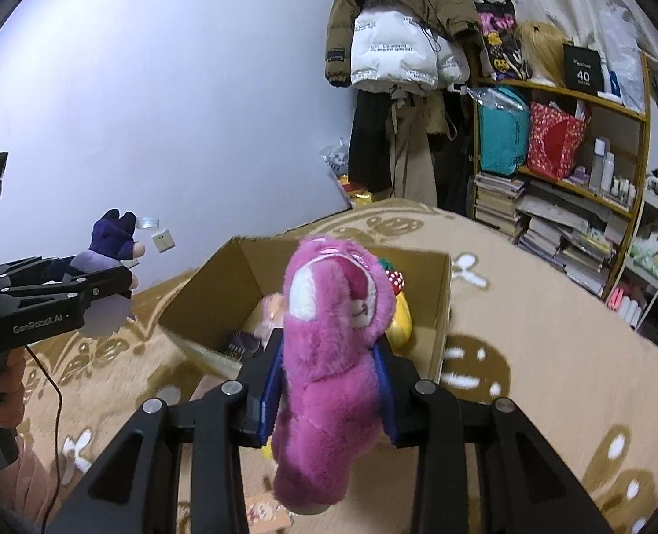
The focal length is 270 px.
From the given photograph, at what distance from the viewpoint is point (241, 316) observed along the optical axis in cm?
34.2

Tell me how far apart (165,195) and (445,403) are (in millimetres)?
1252

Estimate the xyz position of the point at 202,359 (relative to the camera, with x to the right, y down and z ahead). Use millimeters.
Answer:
(-112, 82, 213)

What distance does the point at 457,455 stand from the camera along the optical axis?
0.047 meters

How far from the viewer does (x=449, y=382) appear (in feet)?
0.792

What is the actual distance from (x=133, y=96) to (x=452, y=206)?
1.482m

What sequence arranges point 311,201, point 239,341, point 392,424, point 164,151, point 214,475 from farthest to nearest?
1. point 311,201
2. point 164,151
3. point 239,341
4. point 392,424
5. point 214,475

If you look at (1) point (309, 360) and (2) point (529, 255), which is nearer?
(1) point (309, 360)

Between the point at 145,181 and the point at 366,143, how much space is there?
0.962 m

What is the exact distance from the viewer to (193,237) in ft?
3.812

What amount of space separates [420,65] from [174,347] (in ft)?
3.063

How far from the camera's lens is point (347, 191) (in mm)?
1236

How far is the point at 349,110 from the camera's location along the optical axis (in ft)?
3.909

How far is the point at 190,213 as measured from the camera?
43.39 inches

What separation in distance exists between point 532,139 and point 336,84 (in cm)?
75.3

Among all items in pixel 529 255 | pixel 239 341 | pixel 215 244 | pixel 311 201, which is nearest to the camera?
pixel 239 341

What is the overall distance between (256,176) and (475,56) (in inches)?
42.12

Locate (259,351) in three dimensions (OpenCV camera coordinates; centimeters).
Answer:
(-7.6, 9.2, 28.2)

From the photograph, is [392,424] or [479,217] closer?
[392,424]

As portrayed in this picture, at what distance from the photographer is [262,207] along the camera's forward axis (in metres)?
1.253

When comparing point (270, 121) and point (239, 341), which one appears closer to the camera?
point (239, 341)

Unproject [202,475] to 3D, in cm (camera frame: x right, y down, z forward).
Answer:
(-2.8, 4.6, 4.2)

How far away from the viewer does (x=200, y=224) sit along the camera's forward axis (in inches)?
45.21
